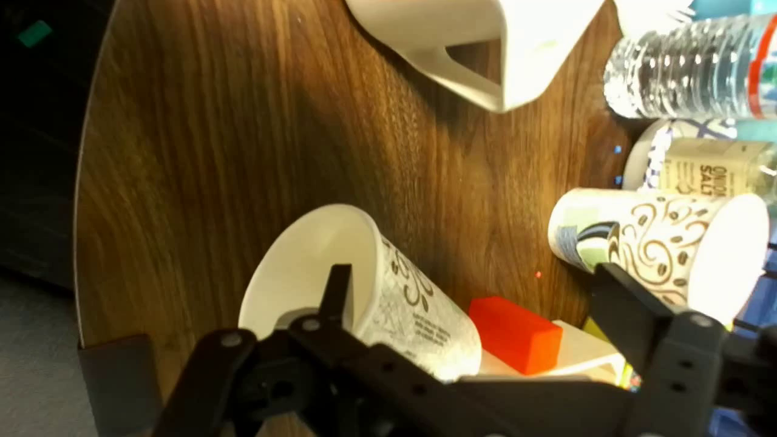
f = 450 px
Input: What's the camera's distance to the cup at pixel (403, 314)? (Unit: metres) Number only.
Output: 0.185
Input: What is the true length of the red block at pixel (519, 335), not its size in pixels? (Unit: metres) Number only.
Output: 0.066
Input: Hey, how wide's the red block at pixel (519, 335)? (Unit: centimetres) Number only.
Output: 3.8
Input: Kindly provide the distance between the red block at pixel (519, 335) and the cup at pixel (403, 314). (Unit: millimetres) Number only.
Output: 132
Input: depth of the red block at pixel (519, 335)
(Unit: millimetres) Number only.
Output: 286
